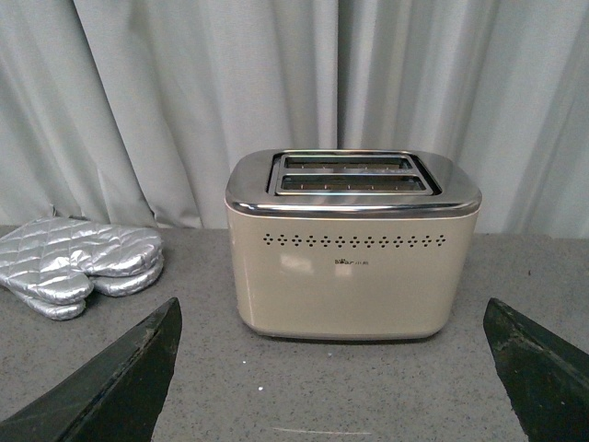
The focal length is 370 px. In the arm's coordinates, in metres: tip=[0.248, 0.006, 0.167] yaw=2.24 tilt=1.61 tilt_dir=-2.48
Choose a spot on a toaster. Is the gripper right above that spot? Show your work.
Toaster: at (352, 250)
Going straight down, the gripper lands: below the picture
Offset right in the picture: about 0.042 m
Offset up in the picture: about 0.209 m
Picture right, in the arm's axes = (cos(yaw), sin(yaw)) = (cos(2.24), sin(2.24)) = (-0.620, 0.784)
Picture up, in the arm's axes = (-sin(yaw), cos(yaw)) = (-0.784, -0.620)
Move = offset right * picture right + offset up * picture up = 0.042 * (-0.620, 0.784) + 0.209 * (-0.784, -0.620) = (-0.190, -0.097) m
New position = tip + move = (0.248, 0.006) + (-0.190, -0.097) = (0.058, -0.091) m
Length of the move = sqrt((-0.190)^2 + (-0.097)^2) = 0.213 m
Lined up (within 0.02 m)? 0.213 >= 0.02, so no
